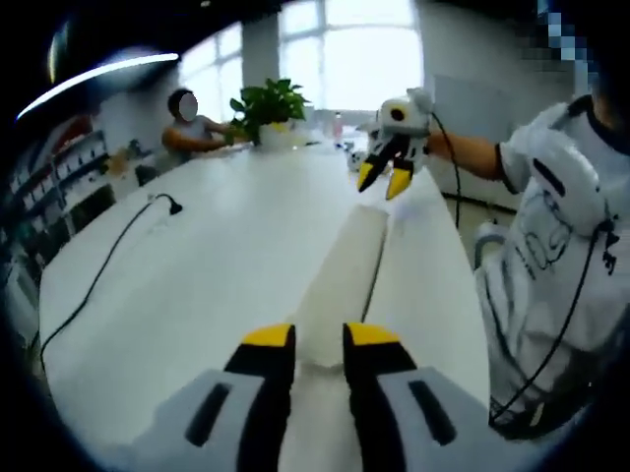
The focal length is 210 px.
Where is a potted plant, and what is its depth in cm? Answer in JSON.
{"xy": [266, 103], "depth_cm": 79.7}
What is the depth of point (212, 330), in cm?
17.6
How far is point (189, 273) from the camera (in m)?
0.244
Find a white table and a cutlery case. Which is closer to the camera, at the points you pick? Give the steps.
White table: at (217, 256), depth: about 27.7 cm
Cutlery case: at (346, 265), depth: about 22.8 cm
Depths: 22.8 < 27.7
Closer to the camera: cutlery case
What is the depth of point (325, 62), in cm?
183.0
